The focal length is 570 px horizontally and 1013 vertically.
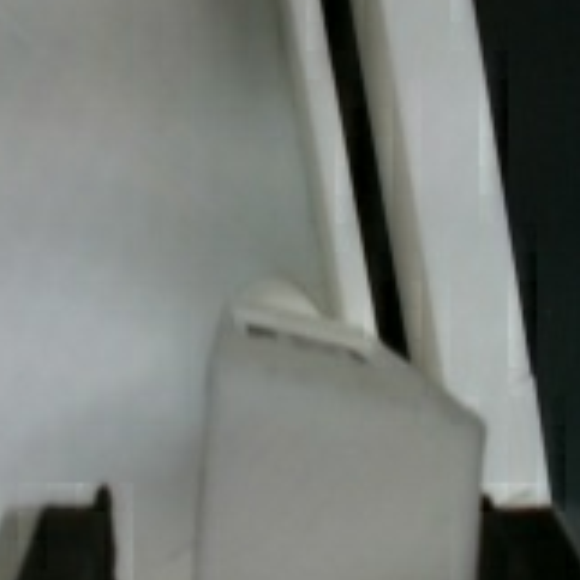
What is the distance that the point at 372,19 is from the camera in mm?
136

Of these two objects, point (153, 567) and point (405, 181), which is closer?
point (405, 181)

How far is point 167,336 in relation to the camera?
0.157 m

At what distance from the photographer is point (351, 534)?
66 mm

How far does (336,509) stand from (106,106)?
11.0 cm

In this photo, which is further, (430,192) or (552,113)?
(552,113)

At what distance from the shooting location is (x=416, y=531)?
0.212 feet

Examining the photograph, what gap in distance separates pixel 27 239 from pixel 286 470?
0.113 m

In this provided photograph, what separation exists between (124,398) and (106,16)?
0.059 metres

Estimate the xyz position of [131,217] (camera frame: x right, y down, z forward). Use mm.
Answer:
(-44, -11, 153)

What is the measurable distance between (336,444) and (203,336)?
0.097 metres

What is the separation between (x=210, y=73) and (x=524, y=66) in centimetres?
8.7

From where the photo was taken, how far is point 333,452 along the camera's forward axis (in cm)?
6.5

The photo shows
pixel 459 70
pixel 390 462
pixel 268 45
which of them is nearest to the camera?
pixel 390 462

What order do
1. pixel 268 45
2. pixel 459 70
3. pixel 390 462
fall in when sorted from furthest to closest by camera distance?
1. pixel 268 45
2. pixel 459 70
3. pixel 390 462

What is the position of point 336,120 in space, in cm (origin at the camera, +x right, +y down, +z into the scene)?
(1.1, -2.2, 13.2)

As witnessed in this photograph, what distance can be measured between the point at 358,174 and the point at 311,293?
23mm

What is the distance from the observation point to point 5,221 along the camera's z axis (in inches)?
5.92

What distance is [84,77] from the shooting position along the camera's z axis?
150mm

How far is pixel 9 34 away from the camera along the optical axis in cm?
14.7

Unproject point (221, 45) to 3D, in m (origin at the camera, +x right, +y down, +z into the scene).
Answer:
(-0.019, -0.038, 0.153)

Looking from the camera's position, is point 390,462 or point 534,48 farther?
point 534,48

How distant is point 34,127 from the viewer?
0.490 feet
